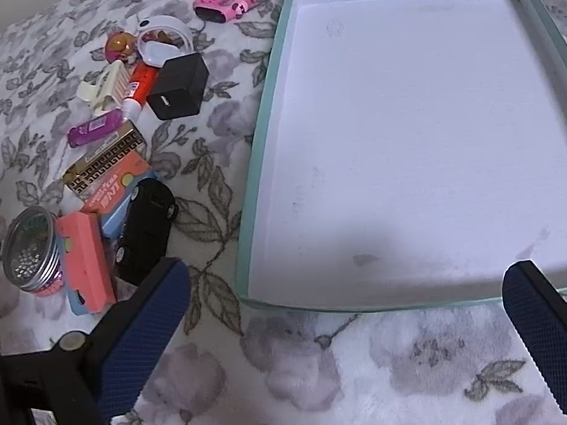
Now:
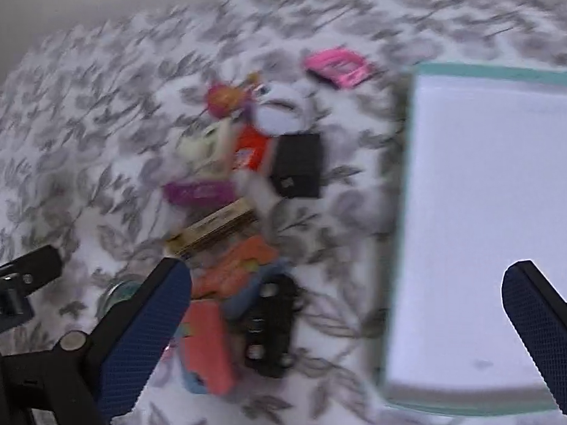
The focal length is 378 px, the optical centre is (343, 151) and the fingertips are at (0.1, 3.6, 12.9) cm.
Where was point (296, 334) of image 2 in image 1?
[170, 244]
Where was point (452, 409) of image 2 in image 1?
[325, 310]
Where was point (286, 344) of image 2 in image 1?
[161, 256]
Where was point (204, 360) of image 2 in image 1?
[84, 277]
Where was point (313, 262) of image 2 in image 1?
[188, 172]
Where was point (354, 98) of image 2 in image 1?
[238, 26]
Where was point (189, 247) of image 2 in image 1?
[81, 177]
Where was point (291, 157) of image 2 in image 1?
[166, 75]
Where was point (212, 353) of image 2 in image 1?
[90, 269]
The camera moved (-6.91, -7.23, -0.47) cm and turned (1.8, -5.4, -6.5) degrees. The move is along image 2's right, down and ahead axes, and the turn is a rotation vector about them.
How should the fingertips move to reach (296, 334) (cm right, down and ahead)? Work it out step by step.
In image 1: (170, 244)
Lens distortion: too large to triangulate
Depth by eye ≈ 24.6 cm
Right of the camera ≈ -3.4 cm
Down from the camera ≈ 13.1 cm
From the fingertips = (right, down, depth) - fingertips = (-3.4, 13.1, 24.6) - (0.1, 3.6, 12.9) = (-3.5, 9.5, 11.7) cm
Between the fingers? no
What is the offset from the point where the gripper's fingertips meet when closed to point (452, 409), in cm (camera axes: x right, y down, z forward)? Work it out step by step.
In image 1: (325, 310)
Lens distortion: too large to triangulate
Depth by eye ≈ 18.8 cm
Right of the camera ≈ 6.7 cm
Down from the camera ≈ 16.1 cm
From the fingertips = (right, down, depth) - fingertips = (6.7, 16.1, 18.8) - (0.1, 3.6, 12.9) = (6.6, 12.5, 5.9) cm
Between the fingers? no
